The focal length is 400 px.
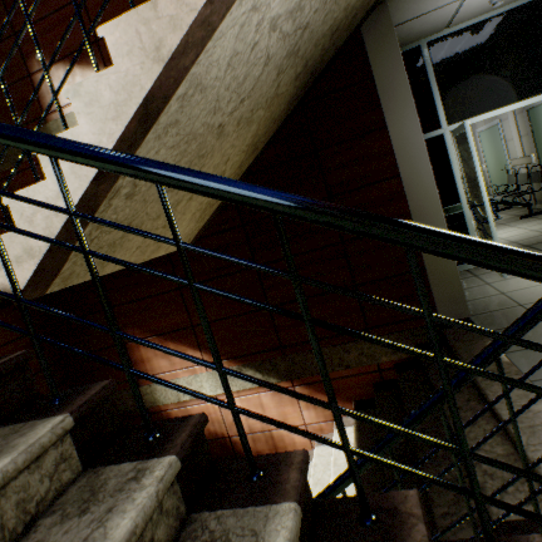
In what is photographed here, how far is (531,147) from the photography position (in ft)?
28.7

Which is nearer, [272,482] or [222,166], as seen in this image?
[272,482]

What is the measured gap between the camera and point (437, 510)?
2467 mm

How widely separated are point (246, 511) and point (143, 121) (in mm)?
1681

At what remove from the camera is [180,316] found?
492 centimetres

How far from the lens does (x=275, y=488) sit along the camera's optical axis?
112cm

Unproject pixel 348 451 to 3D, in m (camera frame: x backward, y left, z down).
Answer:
(-1.12, -0.21, 0.49)

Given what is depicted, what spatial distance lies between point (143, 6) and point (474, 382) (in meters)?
3.37

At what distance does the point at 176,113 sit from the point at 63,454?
1.69 metres

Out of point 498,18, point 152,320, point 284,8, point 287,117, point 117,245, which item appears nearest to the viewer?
point 284,8

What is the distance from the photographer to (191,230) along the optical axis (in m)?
4.13

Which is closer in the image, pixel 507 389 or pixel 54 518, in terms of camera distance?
pixel 54 518

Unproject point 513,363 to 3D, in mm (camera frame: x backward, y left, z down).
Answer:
(-3154, -1811, 691)

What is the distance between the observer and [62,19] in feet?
14.7

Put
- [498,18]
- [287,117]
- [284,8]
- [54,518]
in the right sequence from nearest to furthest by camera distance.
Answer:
1. [54,518]
2. [284,8]
3. [287,117]
4. [498,18]

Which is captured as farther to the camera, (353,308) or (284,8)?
(353,308)

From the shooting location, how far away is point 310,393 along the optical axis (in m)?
4.79

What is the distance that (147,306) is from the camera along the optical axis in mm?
4969

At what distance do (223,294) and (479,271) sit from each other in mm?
5564

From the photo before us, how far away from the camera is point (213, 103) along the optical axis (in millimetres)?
2405

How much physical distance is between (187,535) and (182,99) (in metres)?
1.89

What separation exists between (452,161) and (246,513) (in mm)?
5885

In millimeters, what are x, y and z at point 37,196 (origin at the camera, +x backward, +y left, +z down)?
(-1946, 1185, -377)
